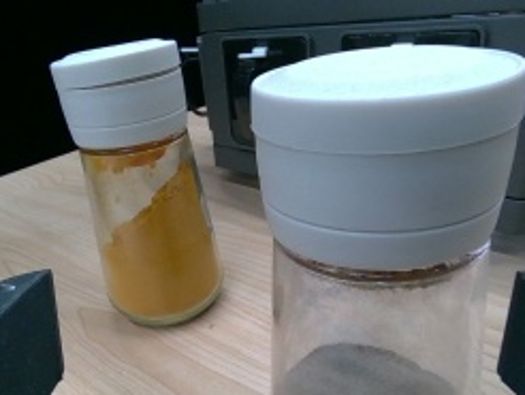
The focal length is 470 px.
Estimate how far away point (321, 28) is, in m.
0.276
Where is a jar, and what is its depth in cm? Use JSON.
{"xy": [120, 86], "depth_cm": 16.8}
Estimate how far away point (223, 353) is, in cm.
21.3
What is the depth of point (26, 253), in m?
0.338
